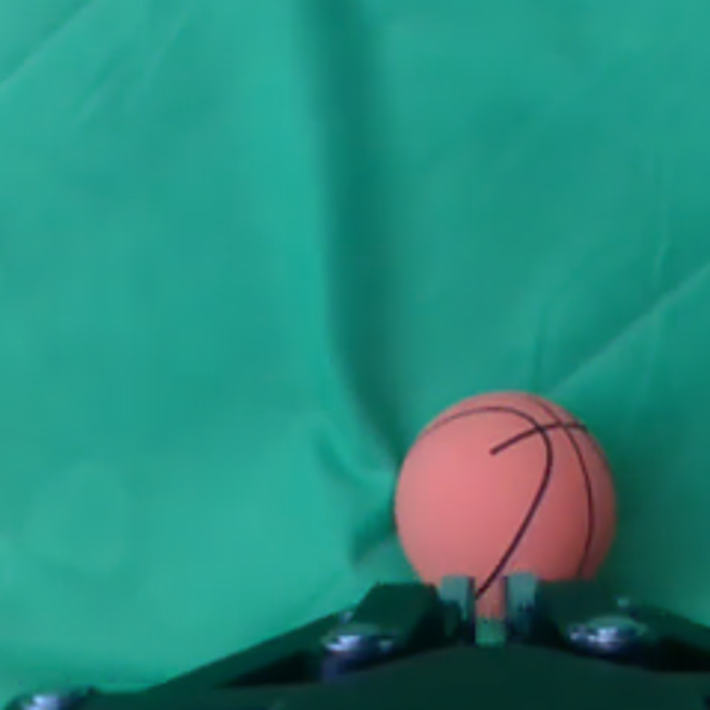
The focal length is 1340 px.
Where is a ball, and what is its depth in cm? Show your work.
Pixel: (503, 494)
Edges: (403, 539), (604, 457)
Apparent size = √((604 - 403)² + (539 - 457)²) = 217 px
Real size ≈ 5.8 cm
Depth = focal length · real size / apparent size = 1340 · 5.8 / 217 = 35.8 cm
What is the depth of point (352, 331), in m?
0.399
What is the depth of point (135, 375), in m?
0.406
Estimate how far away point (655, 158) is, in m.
0.394
